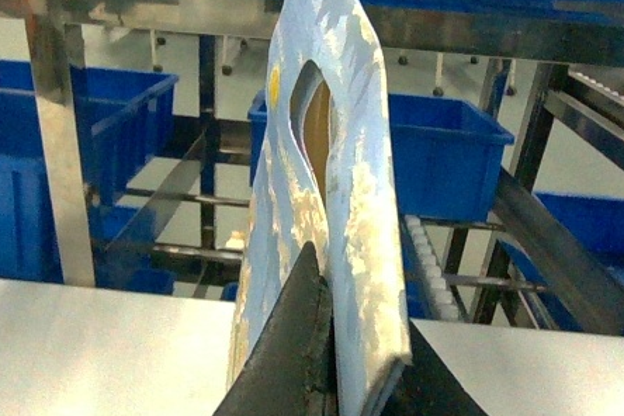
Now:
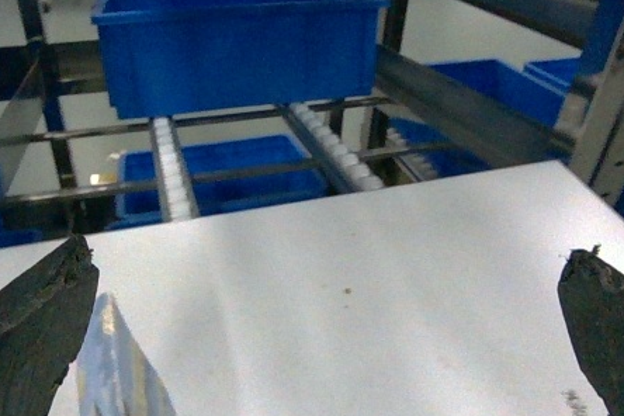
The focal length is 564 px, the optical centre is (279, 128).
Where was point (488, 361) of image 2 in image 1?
out of view
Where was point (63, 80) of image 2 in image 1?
[222, 151]
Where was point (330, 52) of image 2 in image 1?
[451, 176]
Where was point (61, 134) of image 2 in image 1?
[210, 199]
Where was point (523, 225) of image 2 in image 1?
[565, 392]
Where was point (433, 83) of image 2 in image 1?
[547, 223]
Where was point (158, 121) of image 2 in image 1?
hidden
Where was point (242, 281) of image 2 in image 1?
hidden
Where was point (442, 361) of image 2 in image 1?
out of view
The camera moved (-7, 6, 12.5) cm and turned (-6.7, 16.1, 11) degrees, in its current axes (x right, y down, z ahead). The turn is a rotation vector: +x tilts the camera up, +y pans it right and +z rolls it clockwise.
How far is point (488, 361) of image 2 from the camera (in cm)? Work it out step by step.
Same point in image 1: out of view, so can't triangulate
Estimated depth ~ 39.0 cm
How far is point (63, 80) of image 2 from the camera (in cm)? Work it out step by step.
Same point in image 1: (222, 151)
Lens distortion: small
With the camera's turn undone = (222, 151) rotated by (6.7, -16.1, -11) degrees = (53, 111)
Shift in y = 111 - 80 = 31 px
Pixels from centre = 111 - 128 = -17 px
Depth = (focal length * move down - pixels from centre * move ahead) / shift = (564 * 6 - (-17) * 12.5) / 31 = (3384 - (-212.5)) / 31 = 3596.5 / 31 = 116.0 cm
